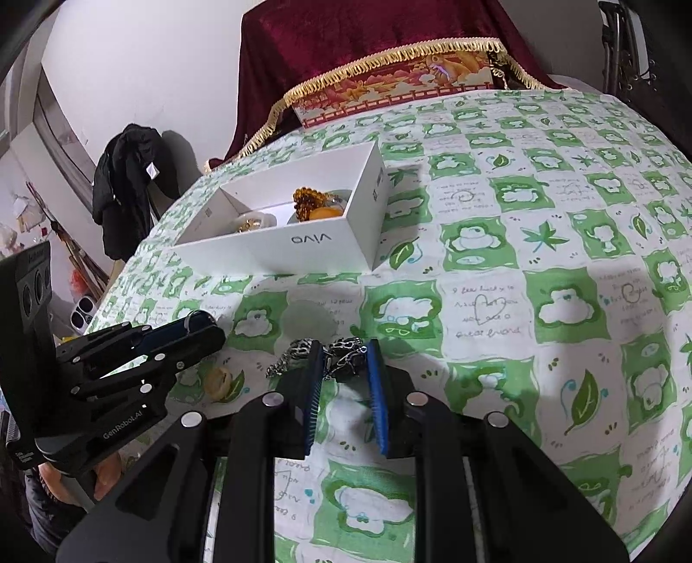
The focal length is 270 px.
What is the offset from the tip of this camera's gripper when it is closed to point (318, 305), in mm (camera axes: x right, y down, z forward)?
(-16, -23, 32)

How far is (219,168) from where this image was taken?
0.54 meters

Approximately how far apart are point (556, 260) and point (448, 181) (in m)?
0.11

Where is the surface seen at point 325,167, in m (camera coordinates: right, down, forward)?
(-0.015, -0.100, 0.214)

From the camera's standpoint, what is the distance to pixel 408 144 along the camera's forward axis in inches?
9.88

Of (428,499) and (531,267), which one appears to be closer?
(428,499)

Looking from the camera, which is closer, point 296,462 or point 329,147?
point 296,462

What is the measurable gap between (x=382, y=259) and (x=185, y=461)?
14.9cm

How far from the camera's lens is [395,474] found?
8.8 centimetres

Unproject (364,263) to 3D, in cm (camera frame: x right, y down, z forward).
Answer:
(1.3, -1.2, 16.1)

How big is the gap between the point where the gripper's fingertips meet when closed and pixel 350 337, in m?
0.01

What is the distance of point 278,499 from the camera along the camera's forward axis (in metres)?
0.09

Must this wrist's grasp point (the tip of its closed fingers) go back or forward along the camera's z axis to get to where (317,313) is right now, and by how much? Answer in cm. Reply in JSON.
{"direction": "forward", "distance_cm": 2.9}

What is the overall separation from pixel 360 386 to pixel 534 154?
0.787 feet

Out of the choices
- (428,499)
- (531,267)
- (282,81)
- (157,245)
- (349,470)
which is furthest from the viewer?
(282,81)

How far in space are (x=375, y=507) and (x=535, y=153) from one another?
0.28m

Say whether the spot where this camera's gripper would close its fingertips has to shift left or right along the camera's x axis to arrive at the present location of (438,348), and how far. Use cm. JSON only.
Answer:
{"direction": "right", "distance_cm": 4.4}

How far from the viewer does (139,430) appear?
8.2cm

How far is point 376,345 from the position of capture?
117 millimetres

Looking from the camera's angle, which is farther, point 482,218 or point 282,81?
point 282,81

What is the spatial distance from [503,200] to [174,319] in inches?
11.60

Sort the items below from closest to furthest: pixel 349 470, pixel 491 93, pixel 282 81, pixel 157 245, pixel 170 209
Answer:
pixel 349 470, pixel 491 93, pixel 157 245, pixel 282 81, pixel 170 209

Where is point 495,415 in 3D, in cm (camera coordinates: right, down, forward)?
(4.8, 4.1, 6.6)

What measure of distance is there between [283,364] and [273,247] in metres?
0.08

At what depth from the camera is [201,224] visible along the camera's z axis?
0.809ft

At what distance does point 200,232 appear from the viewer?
0.806 ft

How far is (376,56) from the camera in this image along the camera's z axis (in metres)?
0.33
